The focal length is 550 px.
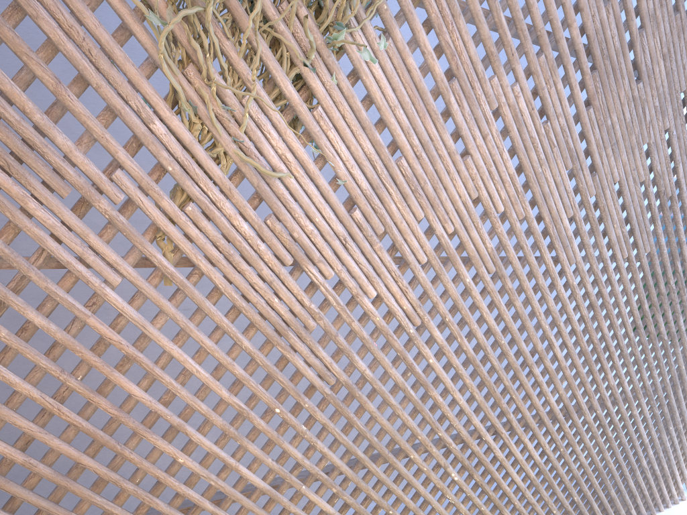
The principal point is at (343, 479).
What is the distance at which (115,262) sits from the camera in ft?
4.59

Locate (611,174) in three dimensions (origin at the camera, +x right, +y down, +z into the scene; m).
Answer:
(1.17, -1.34, 2.42)

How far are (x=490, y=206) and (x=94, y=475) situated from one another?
233cm

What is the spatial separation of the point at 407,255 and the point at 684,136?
1.78 metres

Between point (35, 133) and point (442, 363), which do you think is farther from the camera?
point (442, 363)

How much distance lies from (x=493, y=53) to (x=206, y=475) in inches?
66.7

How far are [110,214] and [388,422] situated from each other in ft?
3.81

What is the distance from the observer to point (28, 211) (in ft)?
4.16

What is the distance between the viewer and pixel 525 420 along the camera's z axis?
105 inches

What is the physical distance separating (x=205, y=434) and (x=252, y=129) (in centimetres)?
87

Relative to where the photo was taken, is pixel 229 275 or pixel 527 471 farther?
pixel 527 471

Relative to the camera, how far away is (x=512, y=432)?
2.73m

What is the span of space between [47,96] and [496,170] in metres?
1.90

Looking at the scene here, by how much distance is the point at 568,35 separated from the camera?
3.43 meters

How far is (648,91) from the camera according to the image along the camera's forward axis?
236 cm

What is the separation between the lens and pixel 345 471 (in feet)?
6.85

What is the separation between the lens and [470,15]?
1.81 metres

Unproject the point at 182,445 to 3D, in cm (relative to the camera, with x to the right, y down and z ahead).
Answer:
(-93, -19, 317)

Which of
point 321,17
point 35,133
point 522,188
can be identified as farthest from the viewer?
point 522,188

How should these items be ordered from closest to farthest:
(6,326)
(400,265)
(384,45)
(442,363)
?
(384,45), (400,265), (6,326), (442,363)

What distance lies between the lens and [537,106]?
3503 millimetres

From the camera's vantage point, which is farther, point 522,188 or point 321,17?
point 522,188

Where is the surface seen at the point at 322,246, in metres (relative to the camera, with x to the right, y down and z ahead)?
(-0.07, -0.72, 1.72)
